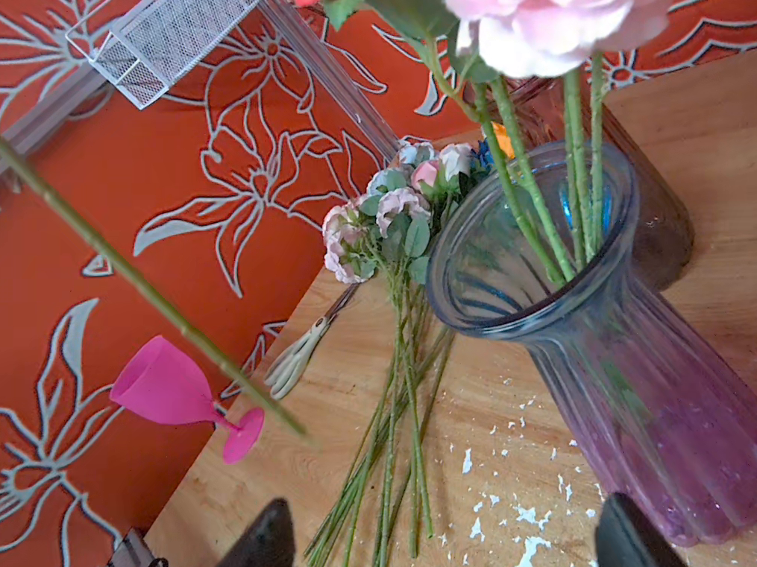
Sorting detections by x ascending, would the vase seen at <662, 414> come before or after an object sitting exactly at the image centre? after
After a horizontal flip of the picture, would the vase seen at <662, 414> sit further to the left or right than the flower stem seen at <548, 219>? left
